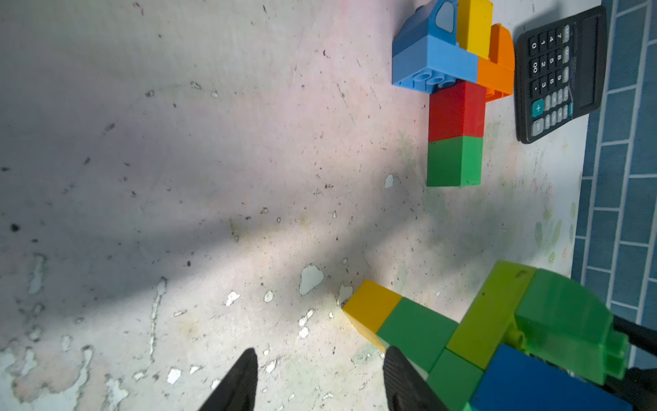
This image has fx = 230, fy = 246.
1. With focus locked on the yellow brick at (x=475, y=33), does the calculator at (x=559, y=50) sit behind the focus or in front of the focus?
Behind the focus.
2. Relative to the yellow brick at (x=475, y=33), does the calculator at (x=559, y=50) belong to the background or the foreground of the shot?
The background.
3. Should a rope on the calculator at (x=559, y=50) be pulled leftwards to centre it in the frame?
Yes.
